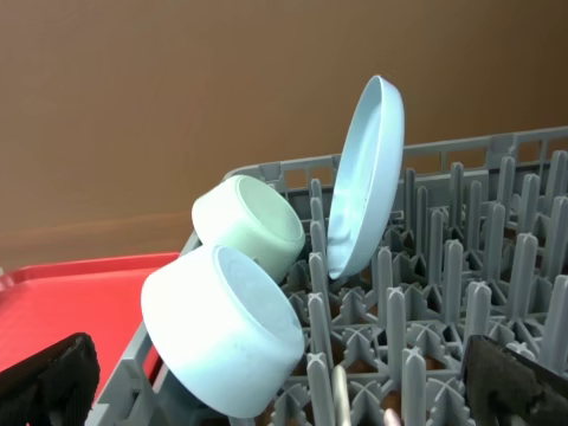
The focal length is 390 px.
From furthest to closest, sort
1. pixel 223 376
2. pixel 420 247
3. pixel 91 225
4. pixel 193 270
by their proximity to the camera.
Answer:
pixel 91 225, pixel 420 247, pixel 193 270, pixel 223 376

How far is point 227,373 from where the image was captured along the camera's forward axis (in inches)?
8.34

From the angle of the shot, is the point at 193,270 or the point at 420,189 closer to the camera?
the point at 193,270

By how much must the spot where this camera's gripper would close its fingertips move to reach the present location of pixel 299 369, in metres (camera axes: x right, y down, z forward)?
(0.014, 0.088, 0.206)

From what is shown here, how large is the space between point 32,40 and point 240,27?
312 millimetres

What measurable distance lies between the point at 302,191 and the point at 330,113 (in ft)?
0.48

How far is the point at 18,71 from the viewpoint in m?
0.58

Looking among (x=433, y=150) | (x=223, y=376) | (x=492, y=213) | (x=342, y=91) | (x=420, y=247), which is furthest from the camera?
(x=342, y=91)

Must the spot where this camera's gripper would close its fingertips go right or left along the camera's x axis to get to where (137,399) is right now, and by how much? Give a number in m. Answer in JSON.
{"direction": "left", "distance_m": 0.085}

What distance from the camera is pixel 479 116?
0.56 m

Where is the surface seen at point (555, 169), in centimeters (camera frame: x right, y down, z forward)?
(30.0, -4.8, 42.3)

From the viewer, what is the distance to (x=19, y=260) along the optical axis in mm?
586

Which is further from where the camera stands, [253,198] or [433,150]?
[433,150]

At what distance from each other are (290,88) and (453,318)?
1.261ft

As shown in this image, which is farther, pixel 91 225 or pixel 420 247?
pixel 91 225

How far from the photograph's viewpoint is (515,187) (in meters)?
0.48

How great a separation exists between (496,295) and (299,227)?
0.631 feet

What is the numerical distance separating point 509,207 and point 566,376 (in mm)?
234

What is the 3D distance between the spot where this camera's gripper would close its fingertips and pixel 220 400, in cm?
14.3

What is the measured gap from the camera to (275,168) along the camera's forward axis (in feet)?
1.61

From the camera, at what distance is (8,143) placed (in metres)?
0.63

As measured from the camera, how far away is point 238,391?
0.713ft

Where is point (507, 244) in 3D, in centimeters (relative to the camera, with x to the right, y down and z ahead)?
(22.9, 3.2, 39.4)

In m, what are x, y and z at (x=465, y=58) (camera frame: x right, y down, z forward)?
(0.251, -0.213, 0.528)

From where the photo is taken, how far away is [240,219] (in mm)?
338

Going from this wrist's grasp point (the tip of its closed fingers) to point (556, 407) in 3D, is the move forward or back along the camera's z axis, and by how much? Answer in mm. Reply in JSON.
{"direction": "back", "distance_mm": 30}

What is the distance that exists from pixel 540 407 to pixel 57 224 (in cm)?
77.1
